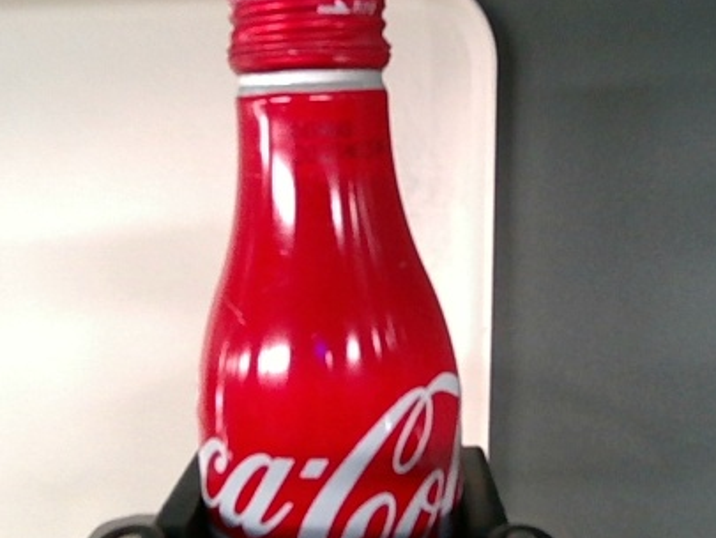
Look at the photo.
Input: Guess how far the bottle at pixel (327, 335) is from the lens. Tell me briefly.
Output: Around 10.6 centimeters.
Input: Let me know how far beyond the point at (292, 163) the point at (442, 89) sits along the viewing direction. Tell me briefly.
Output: 15.1 centimeters behind.
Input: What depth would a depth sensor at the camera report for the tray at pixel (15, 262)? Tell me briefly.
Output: 30.0 centimeters.
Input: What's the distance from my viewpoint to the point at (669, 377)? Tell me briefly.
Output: Somewhere near 26.2 centimeters.
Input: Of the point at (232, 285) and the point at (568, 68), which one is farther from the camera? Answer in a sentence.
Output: The point at (568, 68) is farther.
